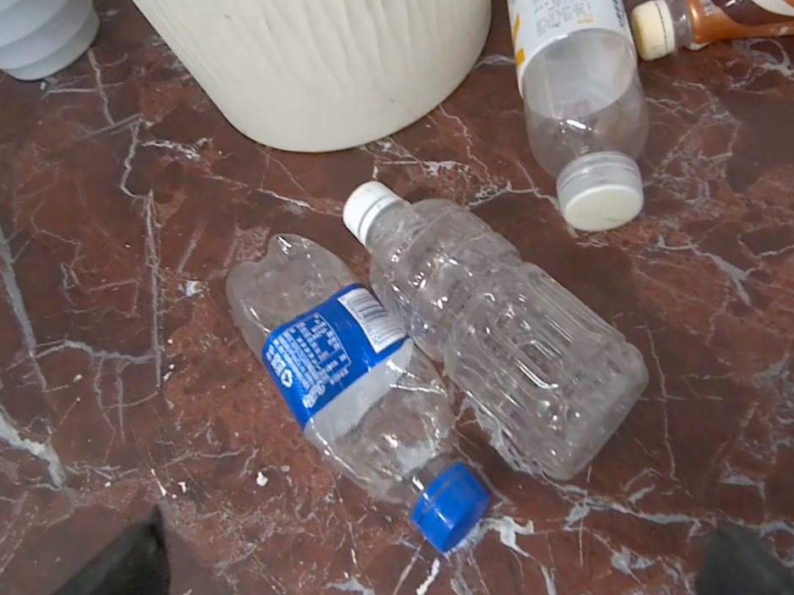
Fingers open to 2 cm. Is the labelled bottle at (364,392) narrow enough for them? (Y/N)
N.

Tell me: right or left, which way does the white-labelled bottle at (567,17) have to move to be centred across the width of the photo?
left

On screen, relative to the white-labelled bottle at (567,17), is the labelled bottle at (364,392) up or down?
down

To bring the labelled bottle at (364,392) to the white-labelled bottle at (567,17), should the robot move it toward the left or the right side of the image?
right

